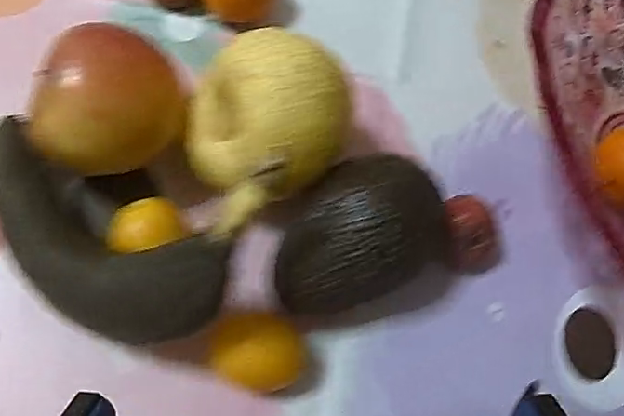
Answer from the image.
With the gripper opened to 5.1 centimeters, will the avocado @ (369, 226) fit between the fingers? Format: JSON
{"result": false}
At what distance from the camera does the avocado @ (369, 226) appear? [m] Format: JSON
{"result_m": 0.214}
